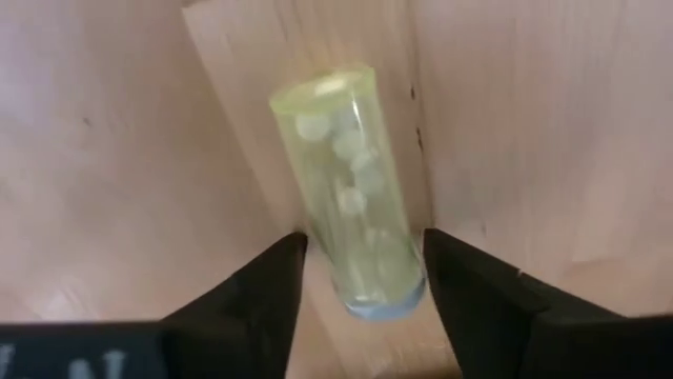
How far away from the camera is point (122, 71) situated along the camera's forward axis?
0.07m

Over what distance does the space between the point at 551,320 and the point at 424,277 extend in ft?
0.16

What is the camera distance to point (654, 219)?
0.355 ft

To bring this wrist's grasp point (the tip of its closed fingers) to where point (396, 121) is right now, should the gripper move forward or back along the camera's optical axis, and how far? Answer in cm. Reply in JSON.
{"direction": "back", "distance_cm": 2.5}

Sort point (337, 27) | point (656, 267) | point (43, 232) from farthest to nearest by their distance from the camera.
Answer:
point (656, 267) > point (43, 232) > point (337, 27)

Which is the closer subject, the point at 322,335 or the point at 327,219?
the point at 327,219

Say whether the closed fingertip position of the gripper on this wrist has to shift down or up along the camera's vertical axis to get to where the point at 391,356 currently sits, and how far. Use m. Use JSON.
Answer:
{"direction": "down", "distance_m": 0.050}

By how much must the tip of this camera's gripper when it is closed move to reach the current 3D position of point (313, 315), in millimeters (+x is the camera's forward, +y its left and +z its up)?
(14, 19, -26)

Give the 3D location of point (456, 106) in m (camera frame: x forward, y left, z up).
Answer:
(0.084, -0.029, 0.021)

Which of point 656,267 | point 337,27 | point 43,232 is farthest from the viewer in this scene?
point 656,267

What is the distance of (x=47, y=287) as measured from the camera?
10.8 centimetres

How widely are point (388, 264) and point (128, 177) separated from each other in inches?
2.90

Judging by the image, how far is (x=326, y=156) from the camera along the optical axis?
0.266 feet

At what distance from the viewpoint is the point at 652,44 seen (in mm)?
78

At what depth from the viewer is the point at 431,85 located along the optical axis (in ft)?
0.26

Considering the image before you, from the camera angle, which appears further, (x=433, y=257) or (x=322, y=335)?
(x=322, y=335)

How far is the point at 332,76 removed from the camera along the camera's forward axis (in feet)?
0.25

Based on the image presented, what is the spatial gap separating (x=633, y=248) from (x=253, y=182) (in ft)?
0.42

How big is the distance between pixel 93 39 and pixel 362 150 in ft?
0.20

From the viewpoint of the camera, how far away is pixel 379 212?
0.294 ft

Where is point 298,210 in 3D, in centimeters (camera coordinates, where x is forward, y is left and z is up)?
(9.7, 1.1, -0.5)

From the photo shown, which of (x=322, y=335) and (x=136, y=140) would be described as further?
(x=322, y=335)

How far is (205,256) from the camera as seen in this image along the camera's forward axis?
10.5 cm

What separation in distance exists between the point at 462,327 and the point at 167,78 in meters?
0.09

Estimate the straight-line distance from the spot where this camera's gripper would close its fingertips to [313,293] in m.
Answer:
0.03

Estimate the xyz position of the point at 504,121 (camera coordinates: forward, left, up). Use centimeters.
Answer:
(8.7, -4.2, 1.8)

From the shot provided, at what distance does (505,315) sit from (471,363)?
0.02 meters
